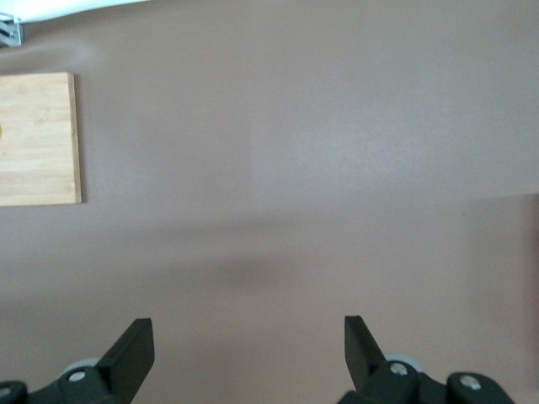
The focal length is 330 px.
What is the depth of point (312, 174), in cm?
56.5
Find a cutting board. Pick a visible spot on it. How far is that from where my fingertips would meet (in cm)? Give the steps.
Where the fingertips would meet: at (250, 321), depth: about 16.4 cm
Cutting board: at (38, 139), depth: about 59.4 cm
Forward = object depth - fingertip depth = 59.4 - 16.4 = 43.0 cm
Right of the fingertips: about -41.8 cm
Down from the fingertips: about -17.8 cm
Total distance = sqrt(forward^2 + right^2 + down^2) = sqrt(43.0^2 + (-41.8)^2 + (-17.8)^2) = 62.6 cm
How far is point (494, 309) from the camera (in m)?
0.551
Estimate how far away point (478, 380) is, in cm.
9.4
